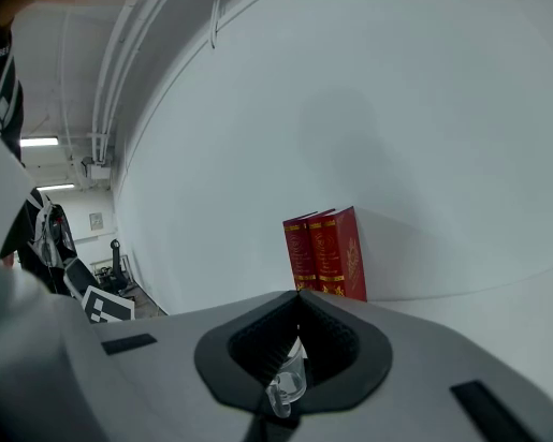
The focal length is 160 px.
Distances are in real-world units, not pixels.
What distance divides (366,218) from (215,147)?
0.63 m

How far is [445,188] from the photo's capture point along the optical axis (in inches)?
9.34

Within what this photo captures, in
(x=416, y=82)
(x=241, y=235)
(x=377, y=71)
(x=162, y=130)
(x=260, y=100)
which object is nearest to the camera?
(x=416, y=82)

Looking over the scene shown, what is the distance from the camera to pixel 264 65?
440mm

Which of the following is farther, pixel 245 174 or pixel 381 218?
pixel 245 174

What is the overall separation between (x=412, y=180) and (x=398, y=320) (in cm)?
36.0

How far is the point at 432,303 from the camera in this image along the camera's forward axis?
28.0cm

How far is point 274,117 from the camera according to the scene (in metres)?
0.45

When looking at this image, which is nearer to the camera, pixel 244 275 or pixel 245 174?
pixel 245 174

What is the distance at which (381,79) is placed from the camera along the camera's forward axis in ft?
0.86

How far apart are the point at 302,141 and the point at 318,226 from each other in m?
0.28

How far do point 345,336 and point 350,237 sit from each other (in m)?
0.27

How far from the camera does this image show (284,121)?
0.44 m

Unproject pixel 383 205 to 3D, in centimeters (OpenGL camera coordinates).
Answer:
(24.8, 3.4, -32.6)

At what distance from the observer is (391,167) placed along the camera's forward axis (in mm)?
301

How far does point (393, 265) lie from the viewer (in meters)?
0.33

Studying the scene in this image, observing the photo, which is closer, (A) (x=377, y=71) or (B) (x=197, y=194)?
(A) (x=377, y=71)

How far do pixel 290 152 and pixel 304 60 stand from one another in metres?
0.31

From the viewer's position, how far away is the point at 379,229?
1.117 feet

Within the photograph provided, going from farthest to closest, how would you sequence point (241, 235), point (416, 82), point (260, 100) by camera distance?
point (241, 235) > point (260, 100) > point (416, 82)

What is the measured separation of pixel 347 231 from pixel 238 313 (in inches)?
10.36

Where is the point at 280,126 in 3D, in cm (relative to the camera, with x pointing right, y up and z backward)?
(0.8, 28.7, -44.5)

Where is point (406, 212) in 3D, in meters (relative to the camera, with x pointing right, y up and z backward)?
(0.293, 0.015, -0.299)
